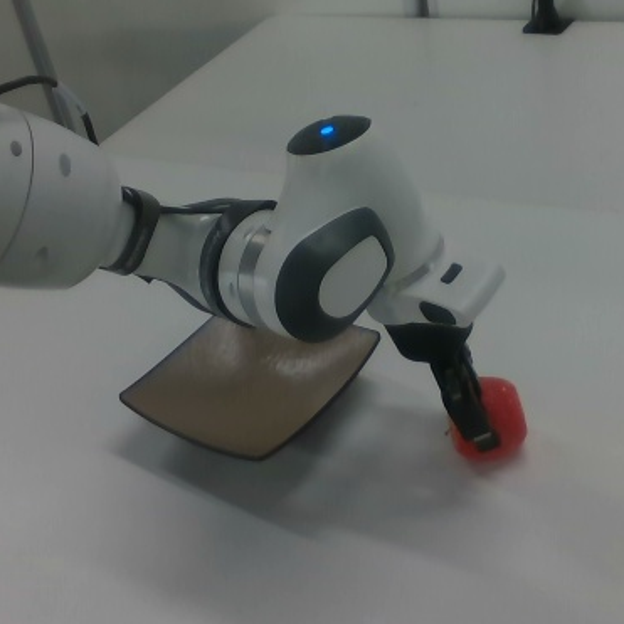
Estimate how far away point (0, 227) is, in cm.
58.0
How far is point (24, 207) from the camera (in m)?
0.58
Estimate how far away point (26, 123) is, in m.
0.60
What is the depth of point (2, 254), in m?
0.59
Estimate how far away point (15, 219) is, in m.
0.58
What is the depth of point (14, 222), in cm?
58.3
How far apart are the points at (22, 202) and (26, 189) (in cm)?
0.8
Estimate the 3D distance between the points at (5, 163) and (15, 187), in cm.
1.4
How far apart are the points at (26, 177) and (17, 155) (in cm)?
1.3
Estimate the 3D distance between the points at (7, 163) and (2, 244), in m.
0.05
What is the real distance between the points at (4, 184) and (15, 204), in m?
0.01
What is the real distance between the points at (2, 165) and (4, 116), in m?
0.04
